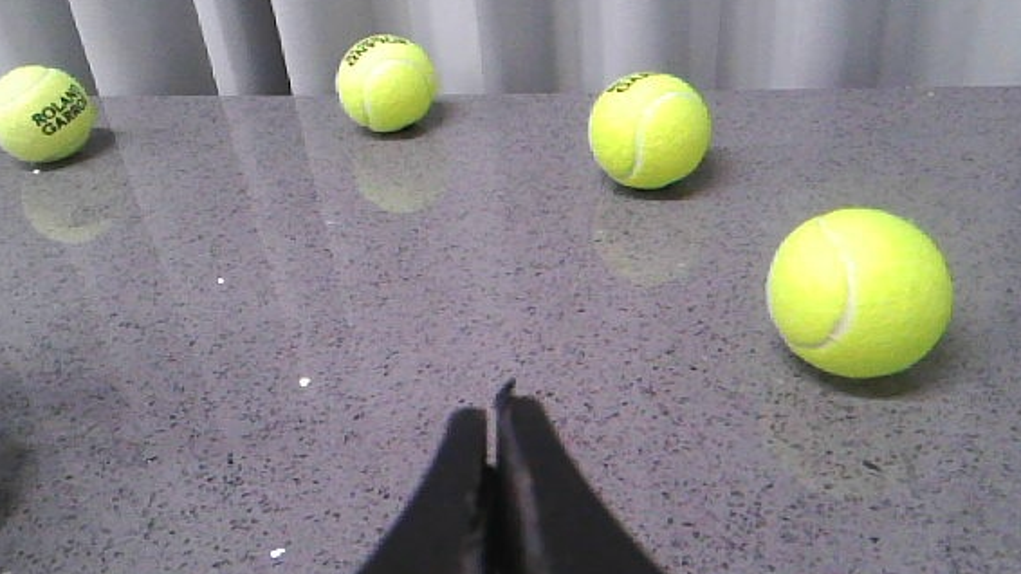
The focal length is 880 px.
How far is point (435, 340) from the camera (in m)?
0.400
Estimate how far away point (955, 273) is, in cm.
40.4
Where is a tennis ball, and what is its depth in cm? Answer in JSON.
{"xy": [857, 282], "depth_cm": 32.1}
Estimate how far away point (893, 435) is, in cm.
32.1
